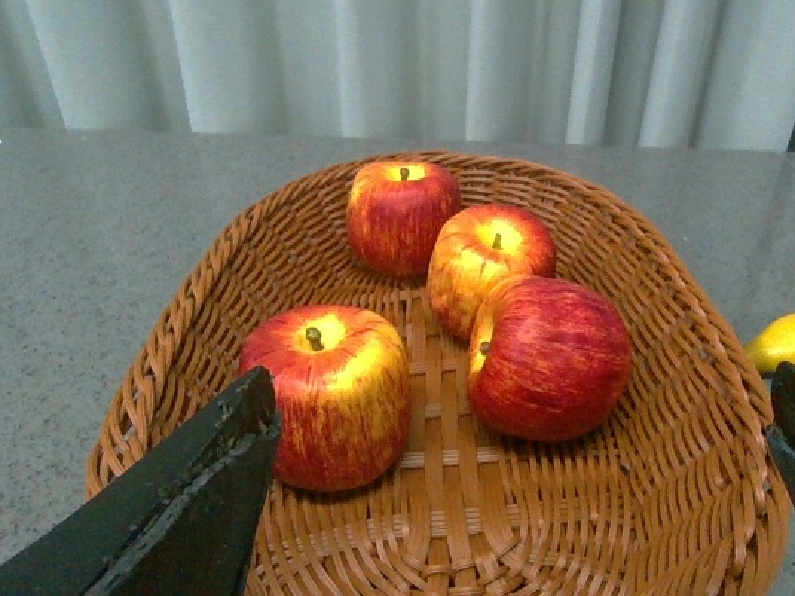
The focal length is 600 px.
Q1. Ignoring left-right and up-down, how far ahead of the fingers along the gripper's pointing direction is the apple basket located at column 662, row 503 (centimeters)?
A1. 6.8 centimeters

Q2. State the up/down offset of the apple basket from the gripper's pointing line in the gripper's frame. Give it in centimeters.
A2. down by 12.6 centimeters

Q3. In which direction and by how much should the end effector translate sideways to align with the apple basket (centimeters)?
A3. right by 6.8 centimeters

